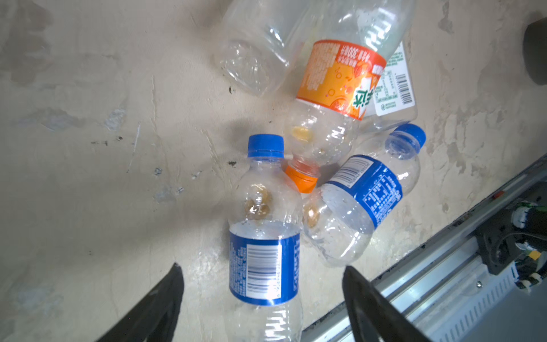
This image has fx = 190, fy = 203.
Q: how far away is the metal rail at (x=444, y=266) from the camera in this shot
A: 26.8 cm
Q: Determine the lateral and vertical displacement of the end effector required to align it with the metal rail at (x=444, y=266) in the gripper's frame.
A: right 25.6 cm, then down 15.2 cm
